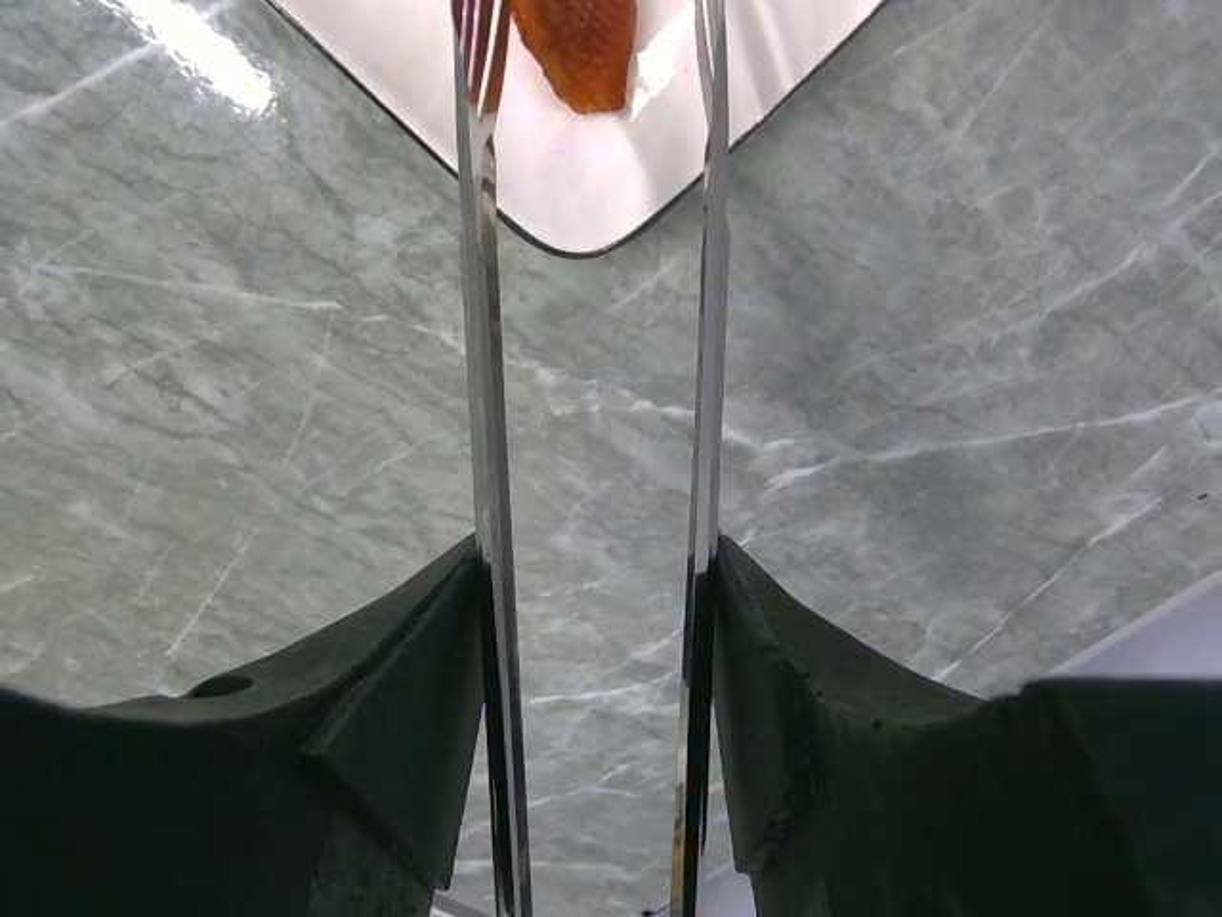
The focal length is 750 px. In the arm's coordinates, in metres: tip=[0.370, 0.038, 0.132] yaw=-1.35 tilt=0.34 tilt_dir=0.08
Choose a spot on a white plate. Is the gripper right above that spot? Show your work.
White plate: pixel (583, 180)
Spot straight below the gripper: (595, 325)
Offset right in the image ≈ -0.003 m
Offset up in the image ≈ 0.052 m
Image right, in the arm's axes = (cos(yaw), sin(yaw)) = (cos(-1.35), sin(-1.35)) = (0.219, -0.976)
Image up, in the arm's axes = (-sin(yaw), cos(yaw)) = (0.976, 0.219)
Move = offset right × image right + offset up × image up = -0.003 × (0.219, -0.976) + 0.052 × (0.976, 0.219) = (0.050, 0.014) m
Goal = tip + move = (0.370, 0.038) + (0.050, 0.014) = (0.420, 0.052) m
Distance to move = √(0.050² + 0.014²) = 0.052 m
Lined up (within 0.02 m)? 0.052 ≥ 0.02, so no
